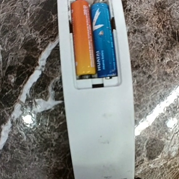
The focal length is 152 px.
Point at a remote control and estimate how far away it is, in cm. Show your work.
Location: (99, 132)
Endpoints: (64, 108), (133, 102)
Size in the image = √((133 - 64)² + (108 - 102)²) = 69 px
True size ≈ 3.4 cm
Depth = focal length × true size / size in the image = 152 × 3.4 / 69 = 7.5 cm
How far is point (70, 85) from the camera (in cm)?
7.3
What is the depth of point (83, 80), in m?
0.07
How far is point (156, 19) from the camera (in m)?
0.09
